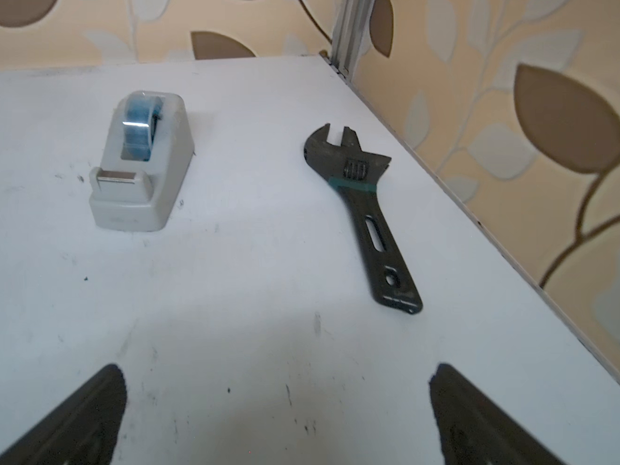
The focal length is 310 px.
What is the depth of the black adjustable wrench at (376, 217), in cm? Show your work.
Real size ~ 16.1 cm
Opposite edges: (340, 142), (421, 309)
Apparent size = sqrt((421 - 340)**2 + (309 - 142)**2) = 186 px
Distance = focal length * real size / apparent size = 310 * 16.1 / 186 = 26.8 cm
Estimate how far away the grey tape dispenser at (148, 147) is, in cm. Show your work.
Real size ~ 12.9 cm
Opposite edges: (117, 230), (169, 93)
Apparent size = sqrt((169 - 117)**2 + (230 - 93)**2) = 147 px
Distance = focal length * real size / apparent size = 310 * 12.9 / 147 = 27.2 cm
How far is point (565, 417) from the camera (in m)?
0.189
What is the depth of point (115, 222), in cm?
24.3
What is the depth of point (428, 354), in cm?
20.4
